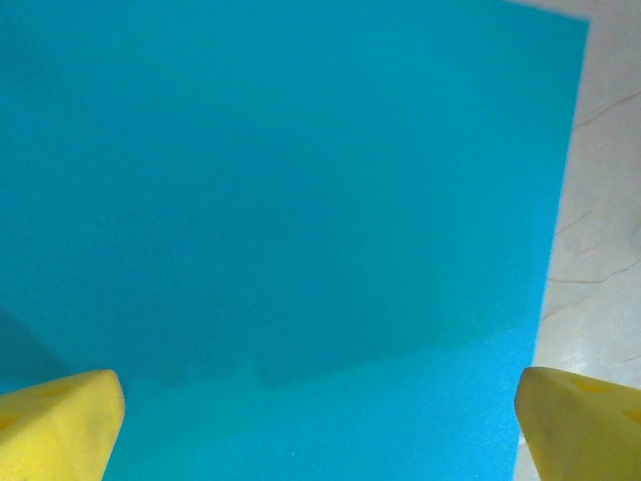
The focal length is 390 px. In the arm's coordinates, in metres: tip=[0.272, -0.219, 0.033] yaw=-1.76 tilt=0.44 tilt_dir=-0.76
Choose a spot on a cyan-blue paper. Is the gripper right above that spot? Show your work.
Cyan-blue paper: at (278, 209)
Spot straight below the gripper: (303, 364)
Error right in the picture: about -0.006 m
Error up in the picture: about 0.043 m
Picture right, in the arm's axes = (cos(yaw), sin(yaw)) = (cos(-1.76), sin(-1.76)) = (-0.188, -0.982)
Picture up, in the arm's axes = (-sin(yaw), cos(yaw)) = (0.982, -0.188)
Move = error right * picture right + error up * picture up = -0.006 * (-0.188, -0.982) + 0.043 * (0.982, -0.188) = (0.043, -0.002) m
Goal = tip + move = (0.272, -0.219) + (0.043, -0.002) = (0.315, -0.221) m
Distance to move = sqrt(0.043^2 + (-0.002)^2) = 0.043 m
Lined up (within 0.02 m)? 0.043 >= 0.02, so no
